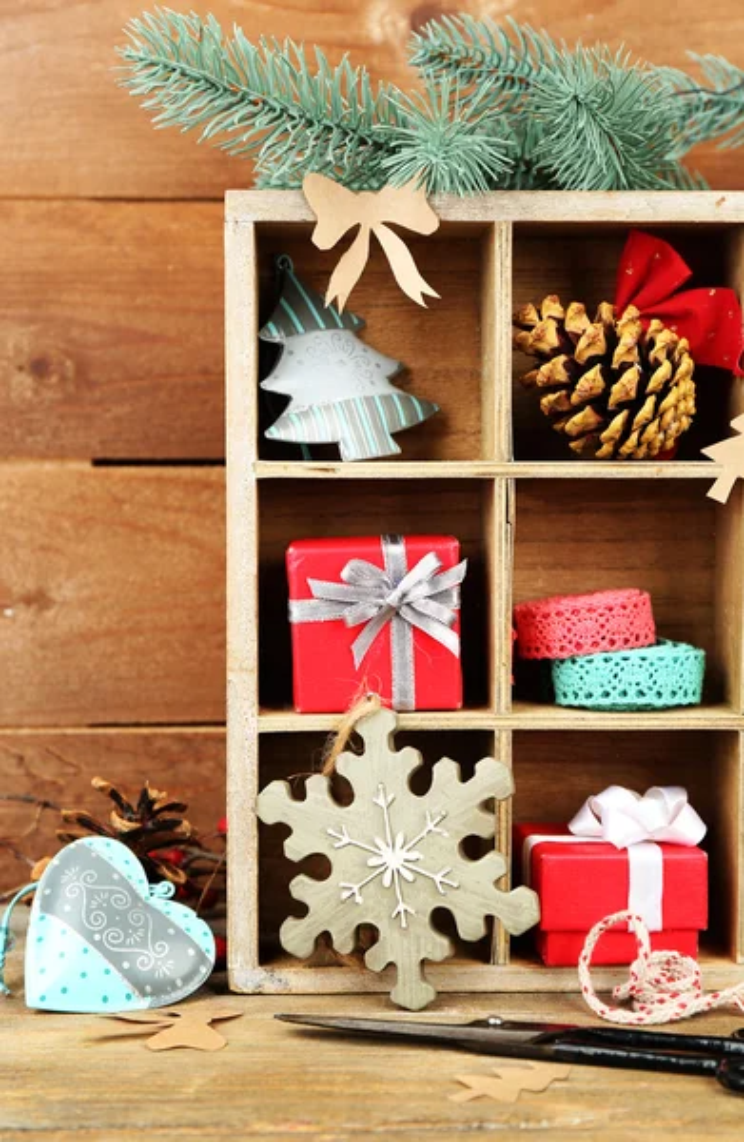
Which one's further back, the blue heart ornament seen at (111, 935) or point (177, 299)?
point (177, 299)
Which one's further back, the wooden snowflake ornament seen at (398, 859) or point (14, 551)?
point (14, 551)
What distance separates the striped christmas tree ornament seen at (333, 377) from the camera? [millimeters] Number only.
731
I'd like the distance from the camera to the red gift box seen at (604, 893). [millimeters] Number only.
702
